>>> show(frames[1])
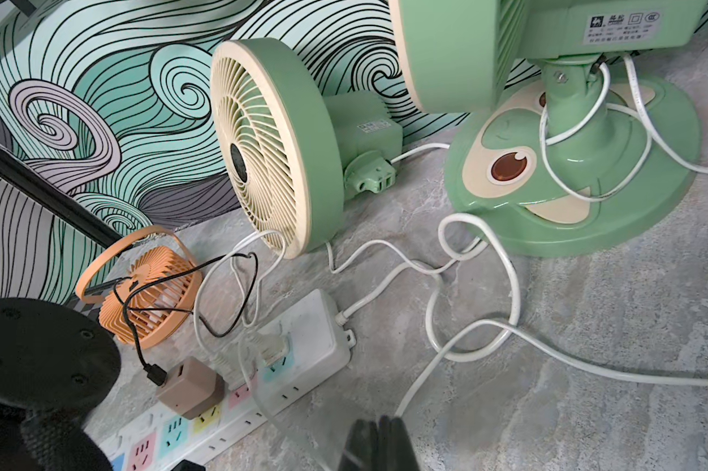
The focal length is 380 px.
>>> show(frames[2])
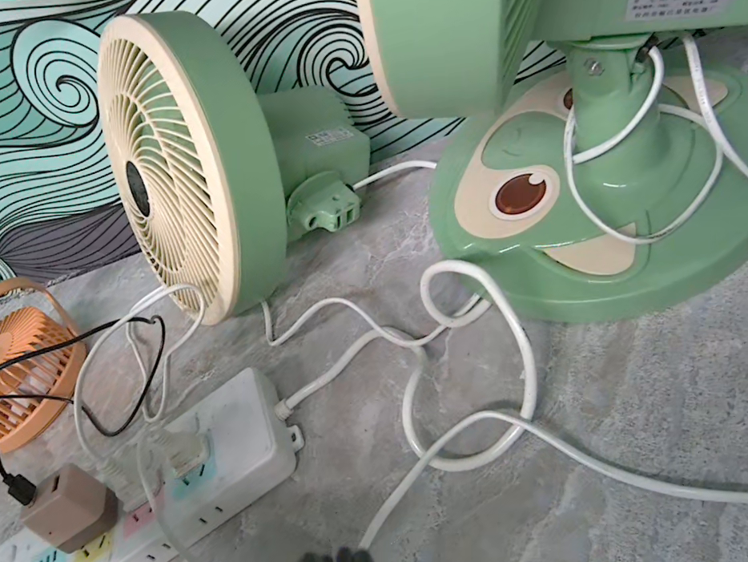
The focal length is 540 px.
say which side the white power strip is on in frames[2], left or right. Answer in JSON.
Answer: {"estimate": "left"}
